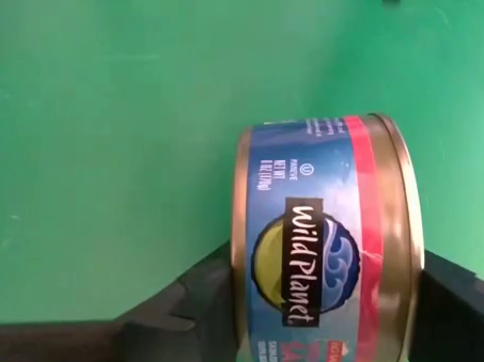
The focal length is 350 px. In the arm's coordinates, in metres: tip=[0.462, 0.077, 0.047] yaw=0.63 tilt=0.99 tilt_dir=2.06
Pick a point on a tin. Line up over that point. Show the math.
Tin: at (329, 244)
Going straight down, the gripper lands at: (320, 249)
Offset right in the picture ~ -0.006 m, ignoring height (the point only appears right of the landing spot because of the viewpoint)
Offset up in the picture ~ -0.012 m
Picture right, in the arm's axes = (cos(yaw), sin(yaw)) = (cos(0.63), sin(0.63)) = (0.808, 0.589)
Picture up, in the arm's axes = (-sin(yaw), cos(yaw)) = (-0.589, 0.808)
Move = offset right * picture right + offset up * picture up = -0.006 * (0.808, 0.589) + (-0.012) * (-0.589, 0.808) = (0.002, -0.013) m
New position = tip + move = (0.462, 0.077) + (0.002, -0.013) = (0.464, 0.064) m
Length of the move = sqrt(0.002**2 + (-0.013)**2) = 0.013 m
Lined up to begin with (within 0.02 m)? 0.013 < 0.02, so yes
